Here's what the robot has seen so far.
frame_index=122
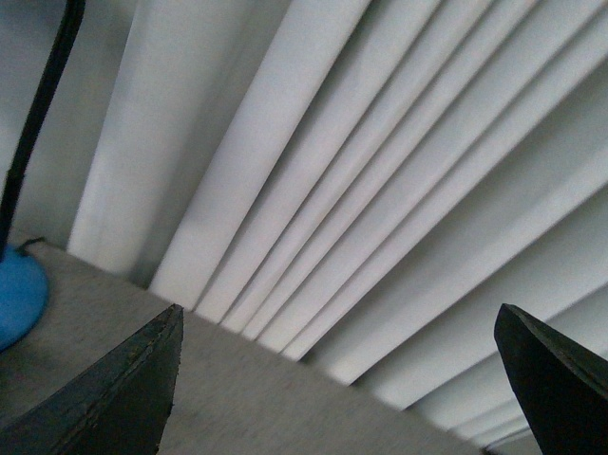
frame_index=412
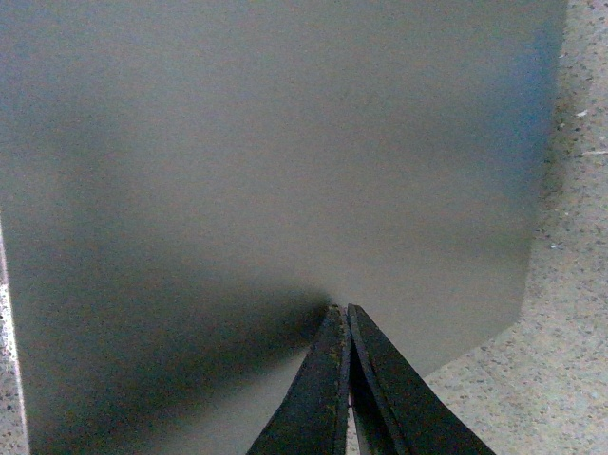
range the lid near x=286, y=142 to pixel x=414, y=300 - 7 cm
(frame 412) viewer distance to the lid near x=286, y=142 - 9 cm
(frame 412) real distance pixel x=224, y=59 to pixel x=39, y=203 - 4 cm
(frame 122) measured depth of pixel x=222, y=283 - 42 cm
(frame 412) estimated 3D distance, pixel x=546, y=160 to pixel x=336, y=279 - 16 cm
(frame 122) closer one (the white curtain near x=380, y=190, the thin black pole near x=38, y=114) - the thin black pole
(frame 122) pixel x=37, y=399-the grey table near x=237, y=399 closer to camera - pixel x=37, y=399
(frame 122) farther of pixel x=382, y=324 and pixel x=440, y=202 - pixel x=382, y=324
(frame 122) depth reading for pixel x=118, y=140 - 34 cm
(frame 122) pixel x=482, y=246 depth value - 36 cm
